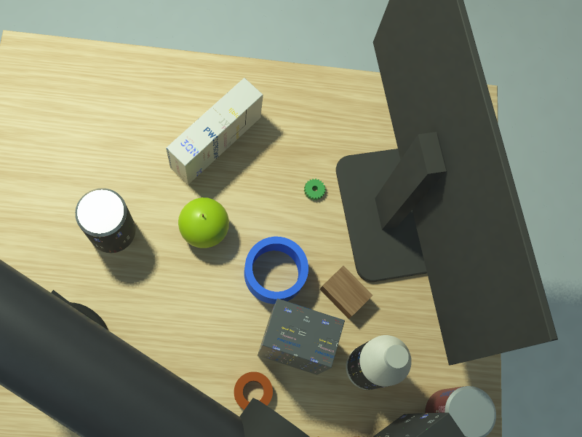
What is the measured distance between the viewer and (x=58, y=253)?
1.086 metres

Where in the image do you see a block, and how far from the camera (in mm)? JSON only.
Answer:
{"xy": [345, 292], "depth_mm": 1077}

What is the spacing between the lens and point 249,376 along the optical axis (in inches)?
40.96

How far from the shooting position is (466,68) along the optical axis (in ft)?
2.547

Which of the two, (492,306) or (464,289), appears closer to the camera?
(492,306)

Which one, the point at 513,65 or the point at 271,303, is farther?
the point at 513,65

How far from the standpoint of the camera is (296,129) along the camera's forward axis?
1.182 meters

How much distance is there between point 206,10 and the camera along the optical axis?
7.422 ft

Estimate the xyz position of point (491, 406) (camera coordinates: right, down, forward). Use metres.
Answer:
(0.283, 0.265, 0.971)

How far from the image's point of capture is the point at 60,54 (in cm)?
118.1

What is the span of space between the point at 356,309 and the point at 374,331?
0.055 m

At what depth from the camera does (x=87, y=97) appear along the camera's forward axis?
116.3 centimetres

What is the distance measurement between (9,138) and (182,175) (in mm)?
295

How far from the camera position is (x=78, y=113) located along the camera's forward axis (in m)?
1.154

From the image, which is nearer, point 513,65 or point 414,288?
point 414,288

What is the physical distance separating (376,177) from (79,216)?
1.589 feet

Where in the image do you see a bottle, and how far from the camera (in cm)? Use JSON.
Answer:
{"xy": [379, 363], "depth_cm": 91.7}

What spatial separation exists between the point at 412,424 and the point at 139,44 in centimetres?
165.9

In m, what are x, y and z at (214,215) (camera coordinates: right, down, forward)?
(-0.118, -0.004, 1.052)
